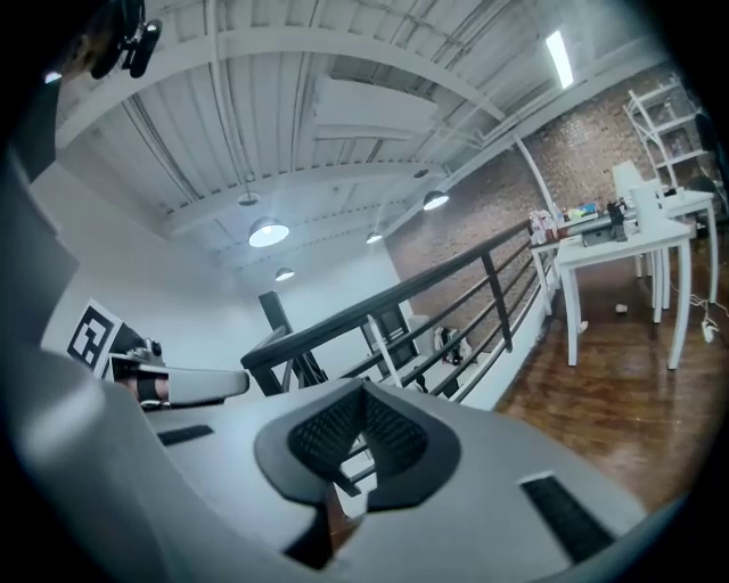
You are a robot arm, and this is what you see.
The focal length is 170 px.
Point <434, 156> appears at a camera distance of 320 cm.
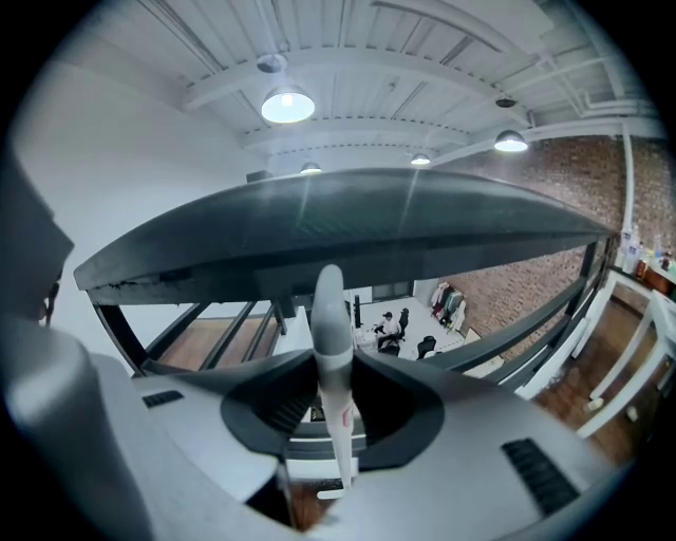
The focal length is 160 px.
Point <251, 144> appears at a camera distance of 283 cm.
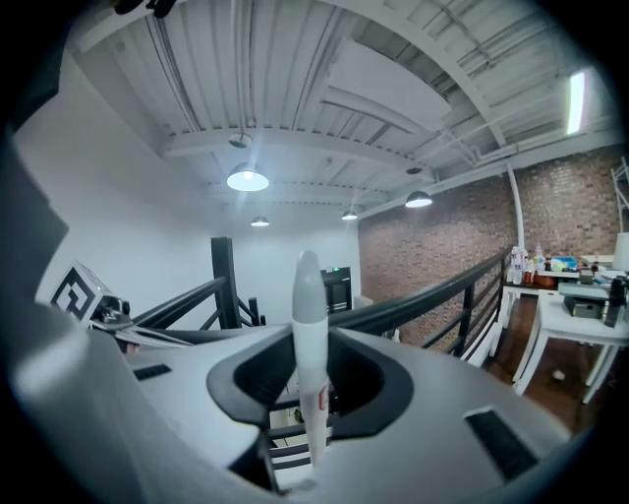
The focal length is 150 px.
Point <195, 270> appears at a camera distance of 310 cm.
